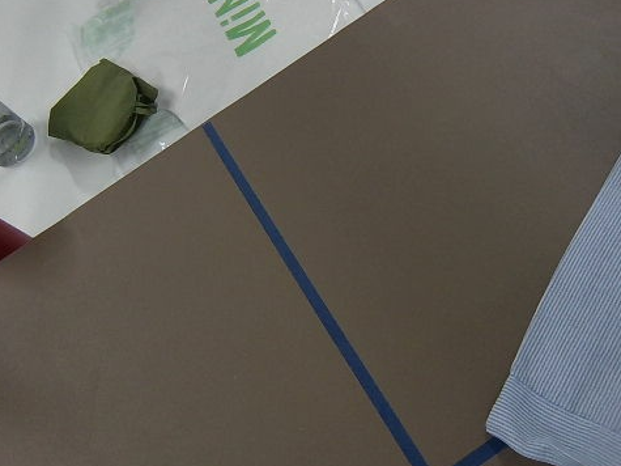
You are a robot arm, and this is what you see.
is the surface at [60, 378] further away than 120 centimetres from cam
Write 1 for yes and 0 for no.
0
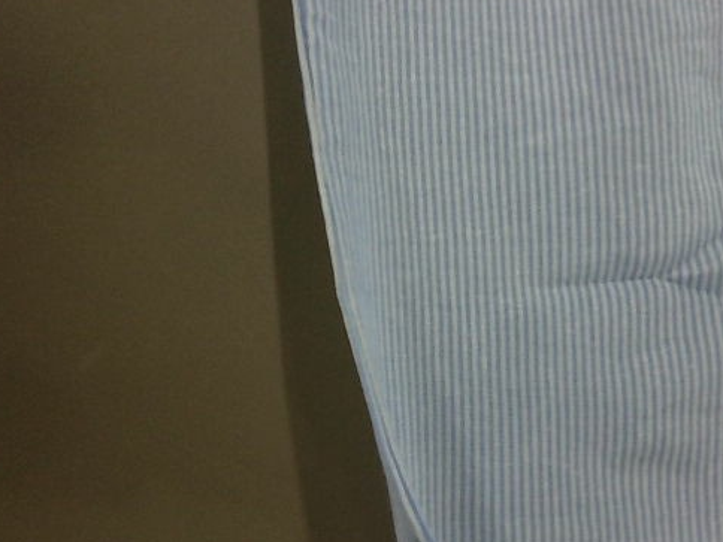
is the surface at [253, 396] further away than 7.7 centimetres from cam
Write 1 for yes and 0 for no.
1
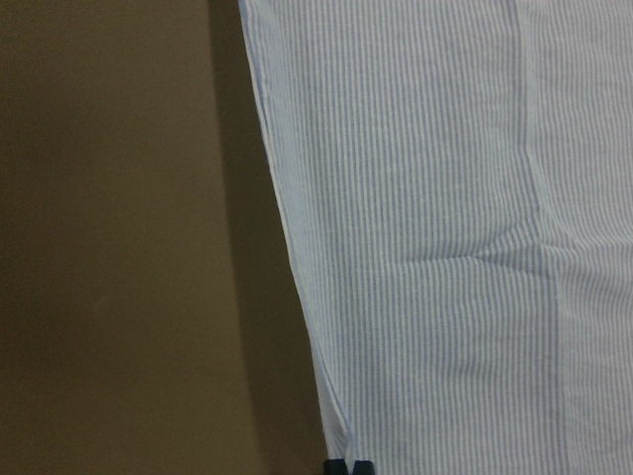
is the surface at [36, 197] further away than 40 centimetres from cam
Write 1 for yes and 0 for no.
0
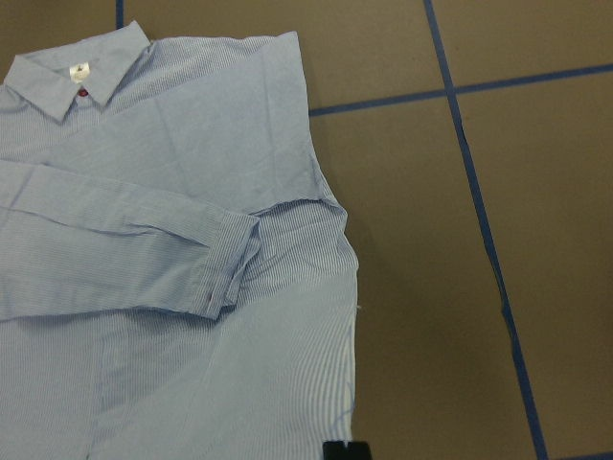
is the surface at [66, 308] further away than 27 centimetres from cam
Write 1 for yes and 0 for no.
1
